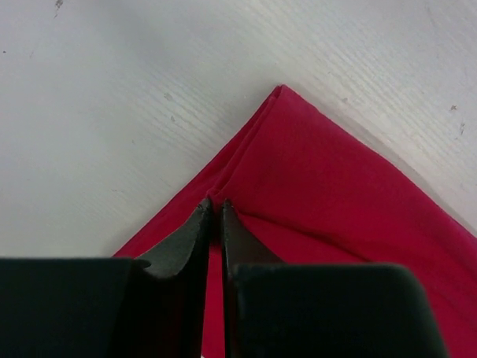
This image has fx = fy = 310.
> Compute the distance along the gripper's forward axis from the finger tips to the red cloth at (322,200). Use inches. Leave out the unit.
0.9
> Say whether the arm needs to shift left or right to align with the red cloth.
right
